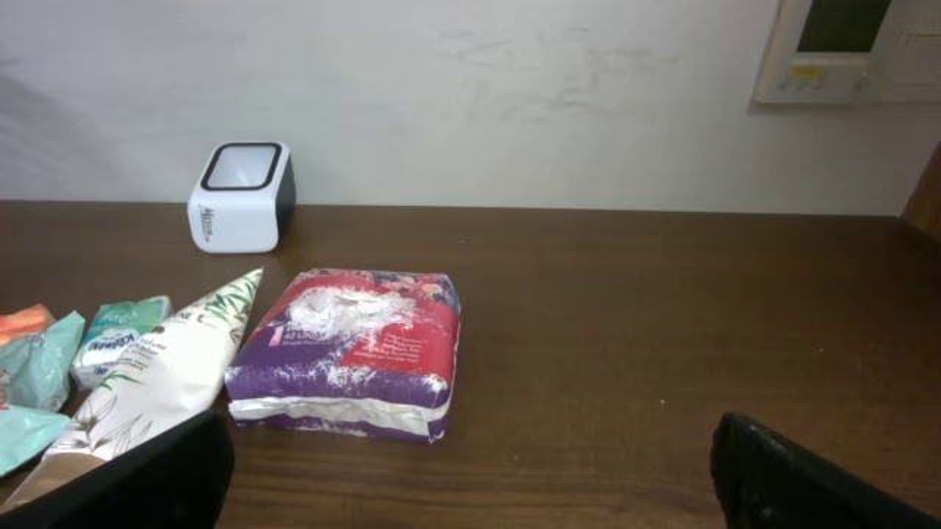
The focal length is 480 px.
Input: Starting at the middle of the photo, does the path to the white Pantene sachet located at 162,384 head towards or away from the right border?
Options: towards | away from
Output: away from
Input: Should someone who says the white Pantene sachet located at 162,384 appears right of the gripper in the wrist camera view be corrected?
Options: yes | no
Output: yes
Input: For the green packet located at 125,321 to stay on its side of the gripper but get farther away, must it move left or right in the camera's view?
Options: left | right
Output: left
